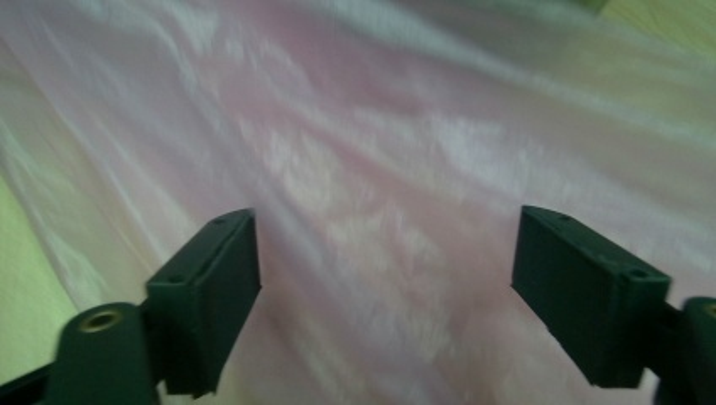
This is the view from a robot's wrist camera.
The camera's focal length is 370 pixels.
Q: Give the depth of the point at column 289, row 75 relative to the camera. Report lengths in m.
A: 0.184 m, roughly.
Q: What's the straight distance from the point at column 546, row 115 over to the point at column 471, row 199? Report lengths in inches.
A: My estimate is 2.4 in.
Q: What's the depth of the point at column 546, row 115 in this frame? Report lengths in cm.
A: That's 18.1 cm.
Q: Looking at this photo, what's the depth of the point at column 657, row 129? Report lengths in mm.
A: It's roughly 179 mm from the lens.
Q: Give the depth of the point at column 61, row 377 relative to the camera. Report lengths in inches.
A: I'd say 1.8 in.
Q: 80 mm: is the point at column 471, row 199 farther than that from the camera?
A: yes
